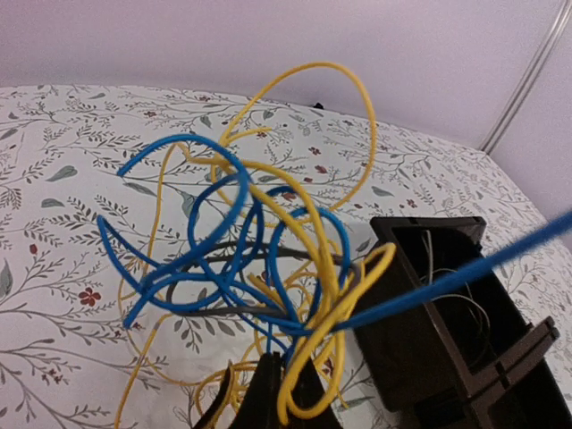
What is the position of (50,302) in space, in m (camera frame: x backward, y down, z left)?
(-0.152, 0.060, 0.151)

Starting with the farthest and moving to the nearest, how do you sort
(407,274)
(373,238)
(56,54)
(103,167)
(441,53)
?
(441,53), (56,54), (373,238), (103,167), (407,274)

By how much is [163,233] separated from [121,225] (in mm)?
35

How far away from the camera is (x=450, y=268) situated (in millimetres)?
265

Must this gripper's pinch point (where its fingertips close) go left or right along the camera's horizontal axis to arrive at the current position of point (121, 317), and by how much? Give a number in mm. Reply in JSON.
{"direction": "left", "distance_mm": 103}

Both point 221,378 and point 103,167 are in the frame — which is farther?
point 103,167

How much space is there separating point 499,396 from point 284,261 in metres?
0.18

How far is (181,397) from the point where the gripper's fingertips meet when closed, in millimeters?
94

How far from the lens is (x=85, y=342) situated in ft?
0.48

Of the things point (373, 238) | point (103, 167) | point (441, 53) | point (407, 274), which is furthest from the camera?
point (441, 53)

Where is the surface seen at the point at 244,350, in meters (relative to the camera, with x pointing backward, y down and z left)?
(-0.178, 0.089, 0.024)

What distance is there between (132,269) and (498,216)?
540mm

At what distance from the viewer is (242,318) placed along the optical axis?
0.634 ft

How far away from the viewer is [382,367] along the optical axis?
0.573ft

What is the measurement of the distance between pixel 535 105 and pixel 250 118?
762mm

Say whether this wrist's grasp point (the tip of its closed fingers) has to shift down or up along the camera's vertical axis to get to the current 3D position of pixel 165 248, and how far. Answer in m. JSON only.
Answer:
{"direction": "up", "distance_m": 0.024}

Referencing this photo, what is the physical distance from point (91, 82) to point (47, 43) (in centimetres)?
10.0

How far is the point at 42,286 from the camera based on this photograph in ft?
0.51

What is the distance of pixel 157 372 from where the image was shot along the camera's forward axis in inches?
5.91

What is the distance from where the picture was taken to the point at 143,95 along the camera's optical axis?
0.37 meters

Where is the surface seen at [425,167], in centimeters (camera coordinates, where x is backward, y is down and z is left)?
(-46.6, -7.1, -23.7)

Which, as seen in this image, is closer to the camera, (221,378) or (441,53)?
(221,378)

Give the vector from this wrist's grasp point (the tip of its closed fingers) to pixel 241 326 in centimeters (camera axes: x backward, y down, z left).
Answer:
(-9.6, 2.5, 2.8)

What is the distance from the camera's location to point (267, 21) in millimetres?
400

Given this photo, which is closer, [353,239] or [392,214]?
[353,239]

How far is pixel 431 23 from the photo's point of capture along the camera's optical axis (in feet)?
1.48

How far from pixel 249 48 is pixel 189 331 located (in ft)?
1.35
